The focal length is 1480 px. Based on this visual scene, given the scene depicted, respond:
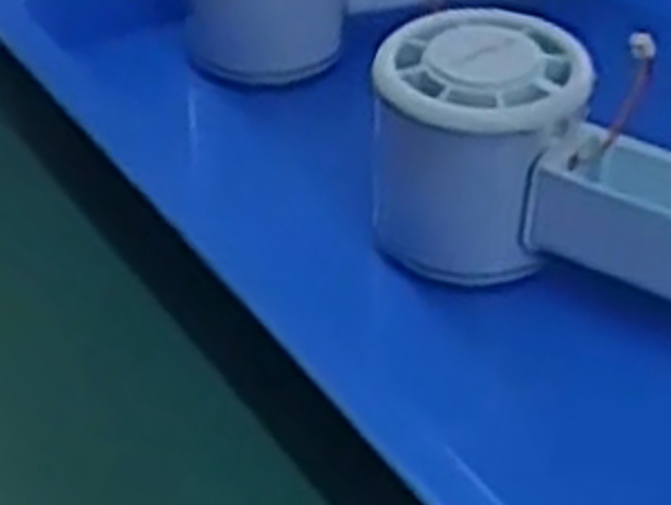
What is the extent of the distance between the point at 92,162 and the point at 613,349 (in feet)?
0.514

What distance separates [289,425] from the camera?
0.360 meters

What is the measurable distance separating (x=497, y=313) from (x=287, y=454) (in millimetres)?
88

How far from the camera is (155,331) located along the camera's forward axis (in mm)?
410

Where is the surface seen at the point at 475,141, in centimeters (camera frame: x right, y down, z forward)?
(3.5, -2.8, 38.0)

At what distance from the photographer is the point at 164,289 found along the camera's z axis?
0.401m

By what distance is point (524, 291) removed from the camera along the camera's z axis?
414 millimetres

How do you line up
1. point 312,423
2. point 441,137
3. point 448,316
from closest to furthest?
point 312,423 < point 441,137 < point 448,316

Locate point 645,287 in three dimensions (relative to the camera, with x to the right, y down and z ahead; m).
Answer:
(0.082, 0.009, 0.396)

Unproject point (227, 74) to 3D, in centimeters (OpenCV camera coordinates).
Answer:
(-3.7, -6.0, 50.0)

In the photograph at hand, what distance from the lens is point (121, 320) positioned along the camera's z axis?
419 mm

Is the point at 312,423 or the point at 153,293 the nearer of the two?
the point at 312,423

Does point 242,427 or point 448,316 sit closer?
point 242,427

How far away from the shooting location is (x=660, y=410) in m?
0.427

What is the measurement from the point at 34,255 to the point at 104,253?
0.029 meters

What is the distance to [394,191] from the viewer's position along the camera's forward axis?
0.414m

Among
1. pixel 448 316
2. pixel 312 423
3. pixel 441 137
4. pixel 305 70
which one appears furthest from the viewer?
pixel 305 70

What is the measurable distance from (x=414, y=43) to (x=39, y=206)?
4.99 inches

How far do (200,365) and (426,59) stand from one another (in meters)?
0.101

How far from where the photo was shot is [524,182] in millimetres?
385

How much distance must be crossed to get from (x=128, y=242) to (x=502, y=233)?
0.338ft

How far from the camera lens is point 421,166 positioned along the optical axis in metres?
0.395
